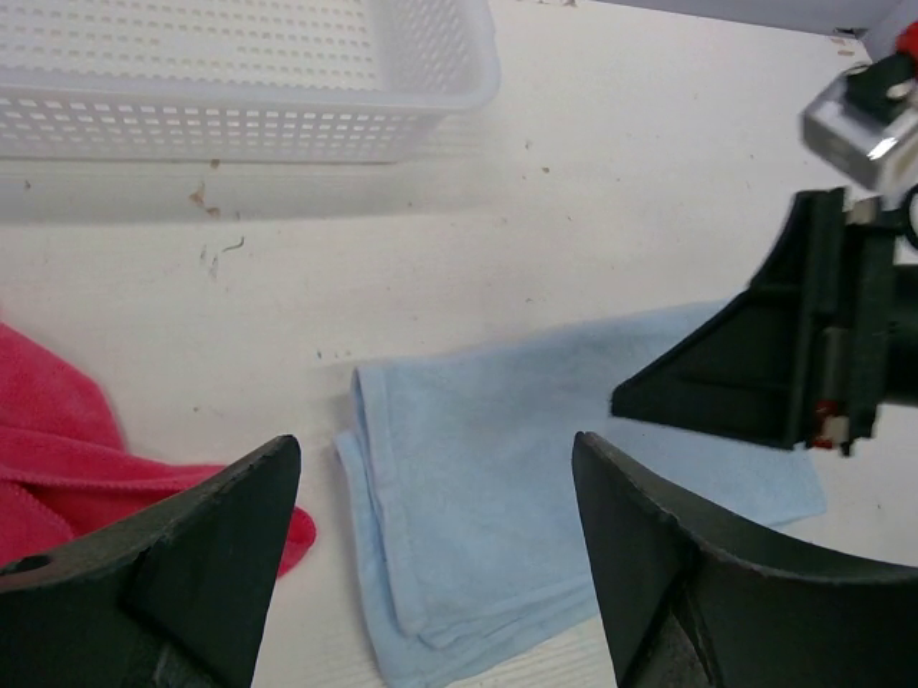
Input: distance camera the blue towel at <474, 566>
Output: From the viewpoint of this photo, the blue towel at <474, 566> is 33.7cm away.
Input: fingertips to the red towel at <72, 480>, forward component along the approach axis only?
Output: In the gripper's forward direction, the gap from the tips to the red towel at <72, 480> measures 4.6cm.
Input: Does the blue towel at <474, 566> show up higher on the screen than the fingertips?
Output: No.
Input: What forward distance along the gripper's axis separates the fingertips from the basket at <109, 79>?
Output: In the gripper's forward direction, the gap from the tips to the basket measures 18.8cm.
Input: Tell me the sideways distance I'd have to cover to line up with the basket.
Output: Relative to the jaws, the side-to-side position of the basket is 15.9cm to the left.
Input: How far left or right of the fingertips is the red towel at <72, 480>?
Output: I need to move sideways to line up with the red towel at <72, 480>, and the move is 17.5cm to the left.
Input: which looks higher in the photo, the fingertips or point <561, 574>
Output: The fingertips are higher in the photo.
